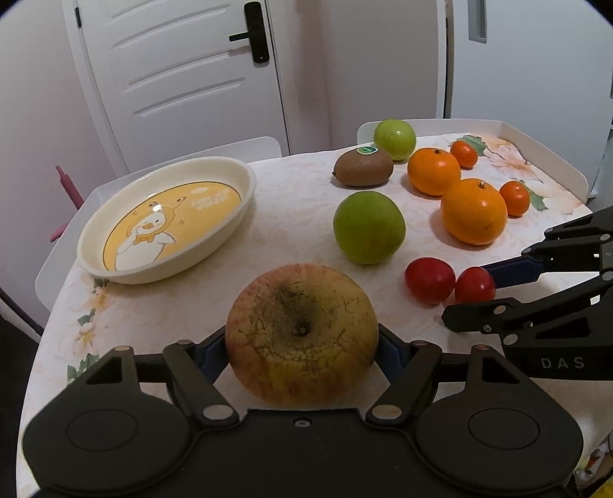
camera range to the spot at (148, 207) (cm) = 31.1
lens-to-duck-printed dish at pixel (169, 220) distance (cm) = 28.3
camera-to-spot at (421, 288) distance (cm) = 17.2
